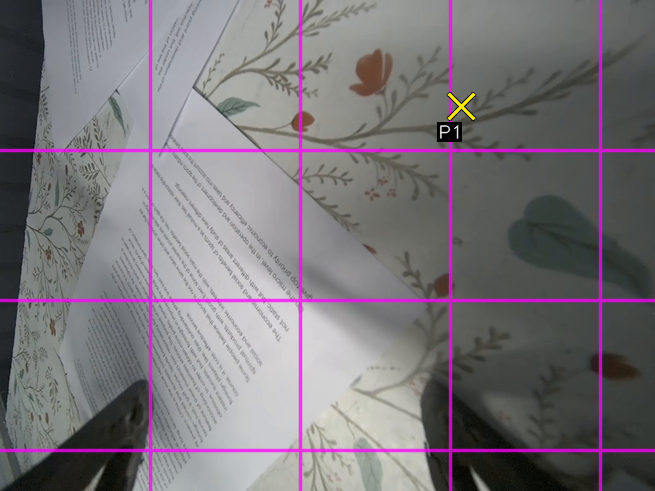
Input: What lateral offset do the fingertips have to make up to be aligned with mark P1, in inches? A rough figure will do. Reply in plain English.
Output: Maybe 2 inches to the right.
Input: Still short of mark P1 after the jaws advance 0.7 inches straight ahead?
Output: Yes.
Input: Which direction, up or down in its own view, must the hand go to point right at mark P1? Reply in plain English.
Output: Up, in the image.
